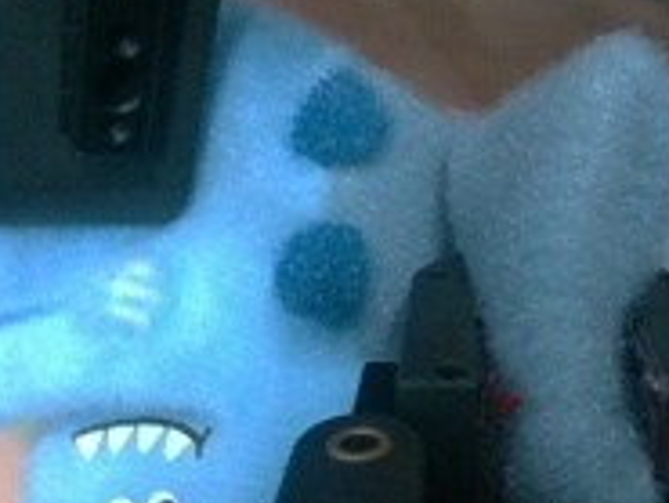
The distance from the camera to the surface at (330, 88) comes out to 10.6 cm.
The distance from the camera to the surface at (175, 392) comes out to 10.3 cm.
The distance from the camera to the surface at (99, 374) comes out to 11.9 cm.
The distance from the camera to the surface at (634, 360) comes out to 8.0 cm.
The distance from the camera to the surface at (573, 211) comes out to 8.4 cm.
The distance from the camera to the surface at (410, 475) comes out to 6.5 cm.
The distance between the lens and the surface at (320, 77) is 11.2 cm.
